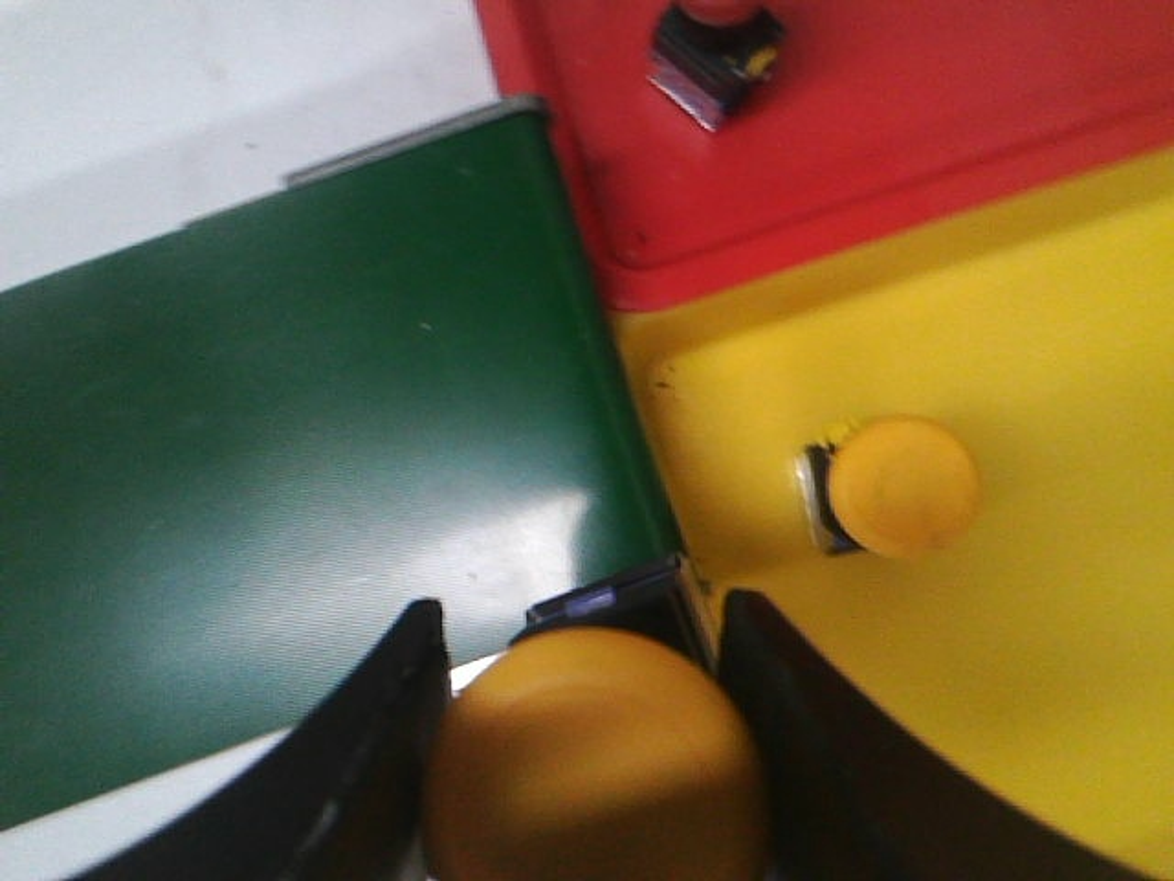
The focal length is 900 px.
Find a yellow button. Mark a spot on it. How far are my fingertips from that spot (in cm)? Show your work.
Where the fingertips would meet: at (603, 667), depth ≈ 11.7 cm
Yellow button: at (903, 481), depth ≈ 23.4 cm
Ahead = object depth - fingertip depth = 23.4 - 11.7 = 11.7 cm
Right of the fingertips ≈ 8.0 cm
Down from the fingertips ≈ -1.6 cm
Straight-line distance = sqrt(ahead^2 + right^2 + down^2) = sqrt(11.7^2 + 8.0^2 + (-1.6)^2) = 14.3 cm
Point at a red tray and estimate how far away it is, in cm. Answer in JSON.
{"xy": [903, 114], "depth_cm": 32.7}
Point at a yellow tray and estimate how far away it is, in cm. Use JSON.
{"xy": [1013, 322], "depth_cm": 31.2}
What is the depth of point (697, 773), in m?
0.088
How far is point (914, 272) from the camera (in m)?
0.313
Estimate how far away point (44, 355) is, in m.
0.264
